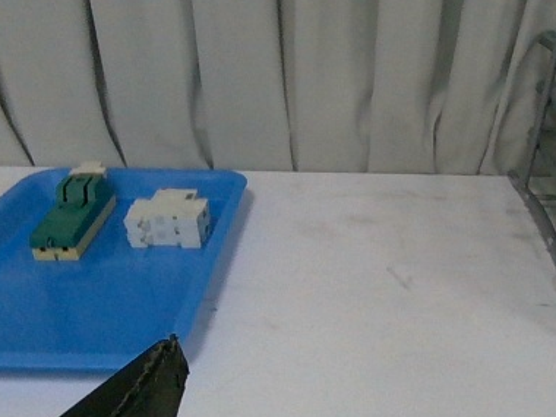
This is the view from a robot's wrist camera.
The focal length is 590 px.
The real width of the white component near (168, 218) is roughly three inches.
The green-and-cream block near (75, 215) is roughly two inches across.
